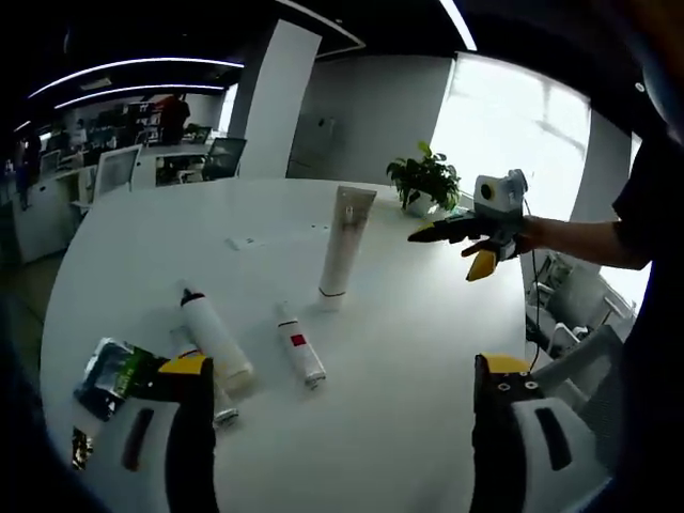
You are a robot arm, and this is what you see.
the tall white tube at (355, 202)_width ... 4.1 cm
